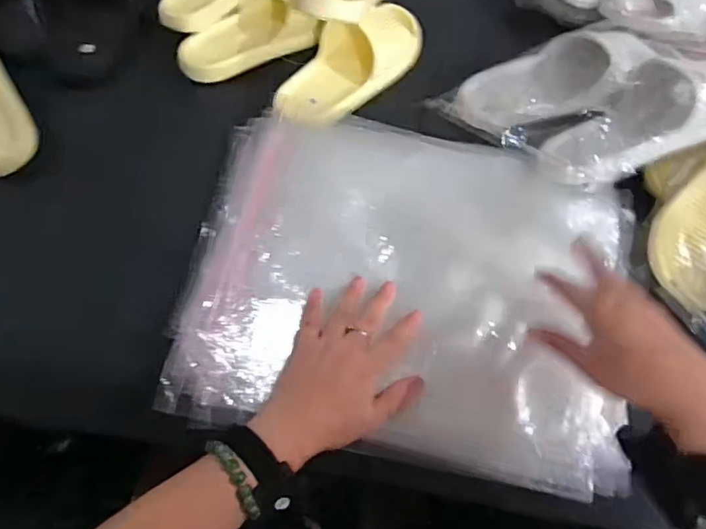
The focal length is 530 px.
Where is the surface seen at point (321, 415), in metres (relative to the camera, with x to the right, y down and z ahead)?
(-0.028, 0.131, 0.458)

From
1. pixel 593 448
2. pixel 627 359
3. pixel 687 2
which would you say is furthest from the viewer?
pixel 687 2

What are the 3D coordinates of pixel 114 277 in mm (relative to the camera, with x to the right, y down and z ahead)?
(-328, 17, 725)

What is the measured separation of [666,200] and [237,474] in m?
0.495

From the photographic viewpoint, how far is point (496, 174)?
55.2 centimetres

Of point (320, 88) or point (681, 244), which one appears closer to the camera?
point (681, 244)

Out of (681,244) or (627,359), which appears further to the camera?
(681,244)

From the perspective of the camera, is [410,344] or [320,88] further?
[320,88]

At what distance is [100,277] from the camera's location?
70.6 cm

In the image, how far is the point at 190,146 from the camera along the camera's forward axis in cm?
79.3

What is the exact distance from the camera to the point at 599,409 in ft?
1.561

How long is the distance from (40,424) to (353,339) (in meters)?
0.441

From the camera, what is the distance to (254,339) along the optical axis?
502 millimetres

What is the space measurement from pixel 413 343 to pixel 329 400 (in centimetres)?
10.3

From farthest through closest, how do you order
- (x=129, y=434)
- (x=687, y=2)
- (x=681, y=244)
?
1. (x=129, y=434)
2. (x=687, y=2)
3. (x=681, y=244)

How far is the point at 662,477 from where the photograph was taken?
36.5 cm

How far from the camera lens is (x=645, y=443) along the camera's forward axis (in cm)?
37.4

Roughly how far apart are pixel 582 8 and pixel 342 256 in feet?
1.559

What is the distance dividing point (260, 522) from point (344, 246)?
318 millimetres

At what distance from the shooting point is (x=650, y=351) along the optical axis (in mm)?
352

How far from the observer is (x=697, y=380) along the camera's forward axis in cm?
33.1

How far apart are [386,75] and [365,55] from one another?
0.045 m

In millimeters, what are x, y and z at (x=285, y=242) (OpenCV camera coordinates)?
(-69, -22, 543)
